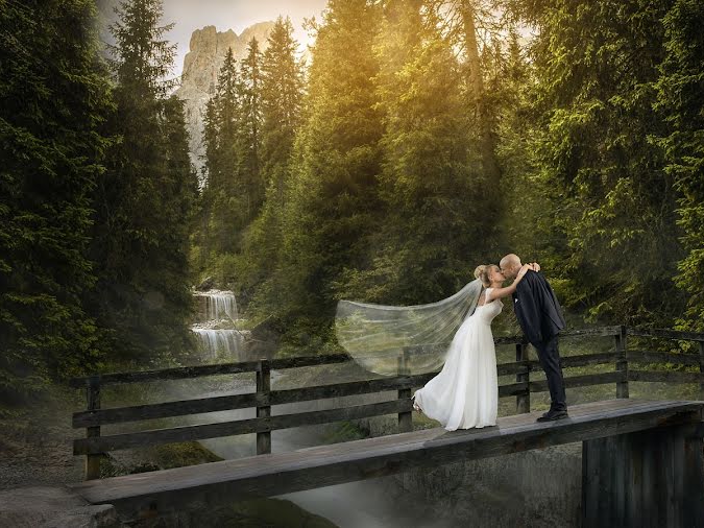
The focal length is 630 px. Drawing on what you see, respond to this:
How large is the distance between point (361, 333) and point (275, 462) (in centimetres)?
308

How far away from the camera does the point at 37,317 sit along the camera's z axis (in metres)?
13.9

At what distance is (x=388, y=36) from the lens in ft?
74.4

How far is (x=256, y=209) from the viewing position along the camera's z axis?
5359 centimetres

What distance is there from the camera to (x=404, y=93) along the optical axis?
2106 cm

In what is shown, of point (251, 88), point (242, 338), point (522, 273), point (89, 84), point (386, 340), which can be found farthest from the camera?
point (251, 88)

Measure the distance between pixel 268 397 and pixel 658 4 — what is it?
12.4m

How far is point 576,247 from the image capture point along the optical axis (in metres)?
15.7

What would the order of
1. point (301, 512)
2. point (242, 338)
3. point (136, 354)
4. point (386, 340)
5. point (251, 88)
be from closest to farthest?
point (386, 340) < point (301, 512) < point (136, 354) < point (242, 338) < point (251, 88)

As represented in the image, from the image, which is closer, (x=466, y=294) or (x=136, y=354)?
(x=466, y=294)

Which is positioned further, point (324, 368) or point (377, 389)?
point (324, 368)

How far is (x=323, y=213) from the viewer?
24325mm

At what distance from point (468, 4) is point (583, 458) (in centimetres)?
1772

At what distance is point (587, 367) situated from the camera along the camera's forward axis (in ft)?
54.0

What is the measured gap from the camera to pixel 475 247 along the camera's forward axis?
20657 mm

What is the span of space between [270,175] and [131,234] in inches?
1052

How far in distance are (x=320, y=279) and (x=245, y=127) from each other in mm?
35395

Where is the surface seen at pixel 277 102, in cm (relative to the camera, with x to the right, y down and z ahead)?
(-573, -1253, 4924)

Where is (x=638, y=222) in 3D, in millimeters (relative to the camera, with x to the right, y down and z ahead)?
(6538, -940, 14011)

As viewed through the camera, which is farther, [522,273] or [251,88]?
[251,88]

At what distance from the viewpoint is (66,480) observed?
1045 cm

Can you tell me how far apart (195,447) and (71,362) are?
390cm

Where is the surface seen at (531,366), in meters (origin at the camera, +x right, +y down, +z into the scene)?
(2.74, 1.57, 9.46)
